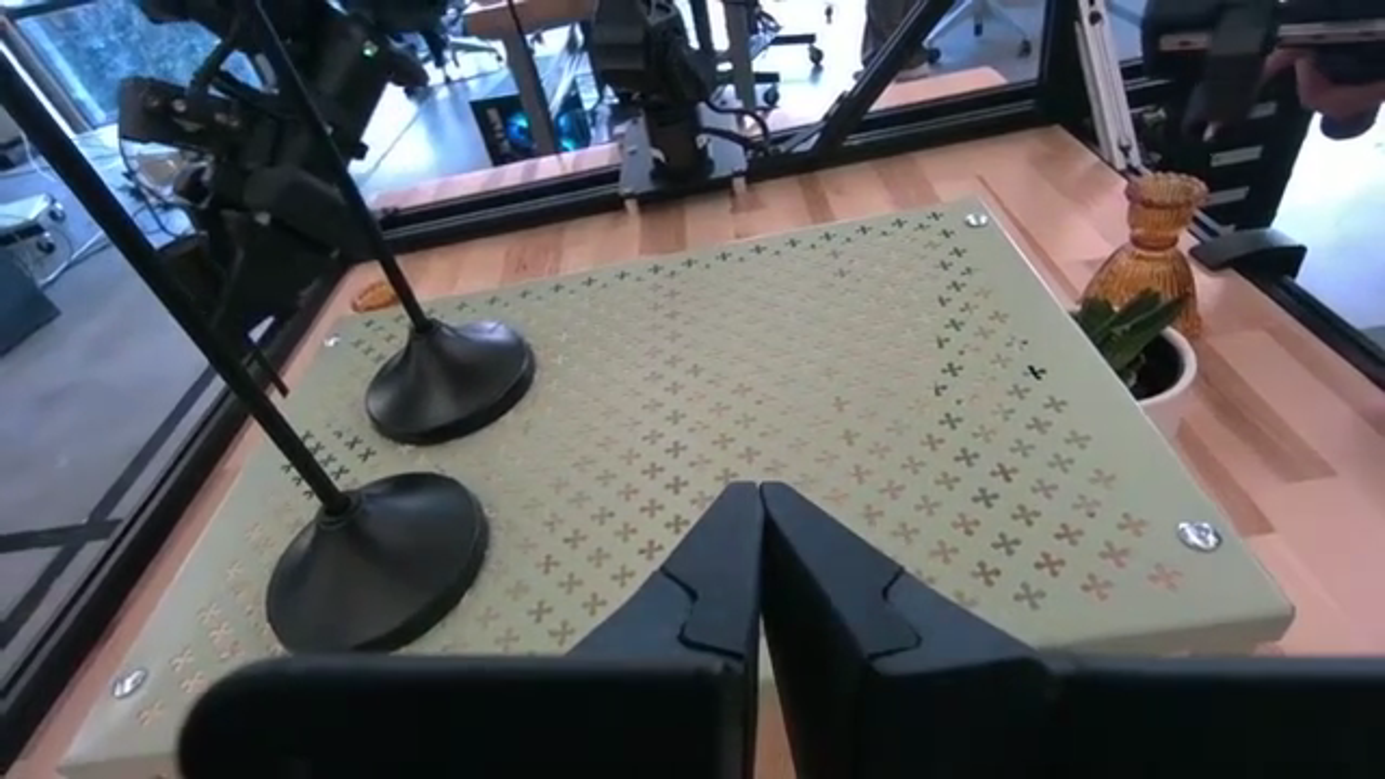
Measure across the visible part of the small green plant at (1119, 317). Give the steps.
Physical size ≈ 3.3 cm
Edge pixels: (1091, 299), (1153, 340)
Size in the image = √((1153 - 1091)² + (340 - 299)²) = 74 px
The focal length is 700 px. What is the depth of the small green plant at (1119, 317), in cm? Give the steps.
Depth = focal length × physical size / size in the image = 700 × 3.3 / 74 = 31.2 cm
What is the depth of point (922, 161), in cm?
67.5
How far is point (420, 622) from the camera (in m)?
0.200
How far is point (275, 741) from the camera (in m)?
0.036
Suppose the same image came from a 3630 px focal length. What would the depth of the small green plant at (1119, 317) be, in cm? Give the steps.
Depth = focal length × physical size / size in the image = 3630 × 3.3 / 74 = 161.9 cm
